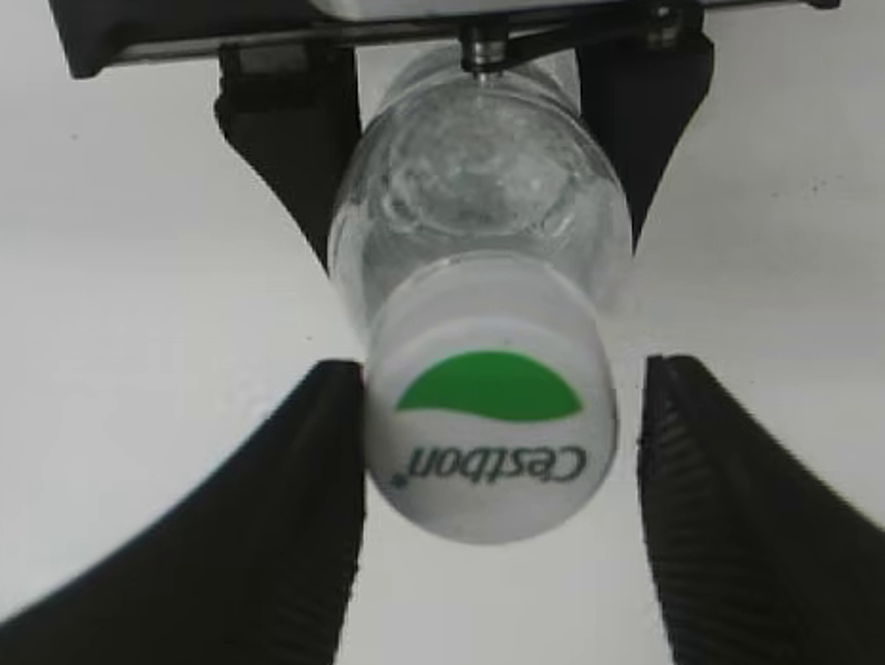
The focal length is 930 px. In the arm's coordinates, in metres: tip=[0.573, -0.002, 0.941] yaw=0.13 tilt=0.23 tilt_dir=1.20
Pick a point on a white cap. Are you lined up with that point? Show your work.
White cap: pixel (490, 427)
Where the gripper would land: (509, 428)
Error right in the image ≈ -0.004 m
Error up in the image ≈ 0.005 m
Image right, in the arm's axes = (cos(yaw), sin(yaw)) = (cos(0.13), sin(0.13)) = (0.992, 0.130)
Image up, in the arm's axes = (-sin(yaw), cos(yaw)) = (-0.130, 0.992)
Move = error right · image right + error up · image up = -0.004 · (0.992, 0.130) + 0.005 · (-0.130, 0.992) = (-0.005, 0.004) m
Target = tip + move = (0.573, -0.002) + (-0.005, 0.004) = (0.568, 0.002) m
Distance to move = √((-0.005)² + 0.004²) = 0.006 m
Lined up (within 0.02 m)? 0.006 < 0.02, so yes
